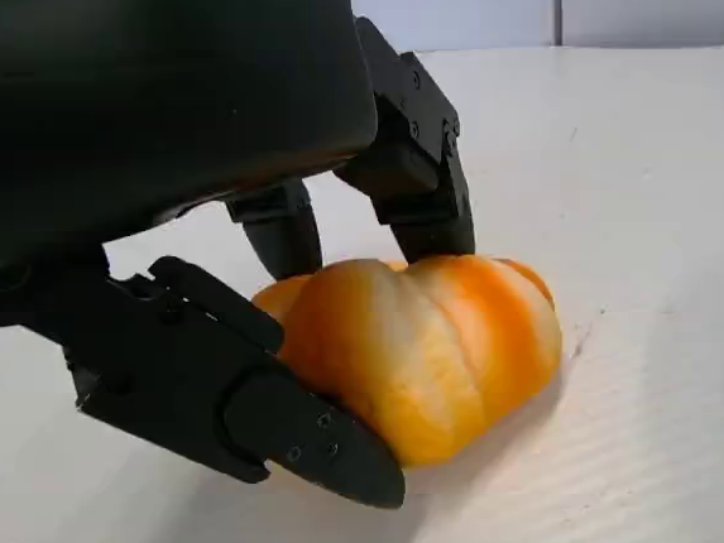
> Give me the range from the camera to the white table located at column 657, row 221. Use millimeters.
215
> At what distance from the camera does the spot at pixel column 494, row 375 appear? Use millimeters.
128
> Determine the distance from the spot at pixel column 494, row 375 to the white table located at column 657, row 221. Use millimeters.
140
> Tell me the distance from the camera to the spot at pixel column 706, row 77. Use millimeters.
313
> The spot at pixel column 504, row 27 is further than the spot at pixel column 355, row 536 by how much? Use millimeters.
289
> Please report the distance between the lens and the spot at pixel column 19, row 412. Use millimeters.
213
> Camera distance of the spot at pixel column 413, row 480? Use millimeters.
148
> Give me the range from the camera to the spot at pixel column 200, row 490. Use millimeters.
162
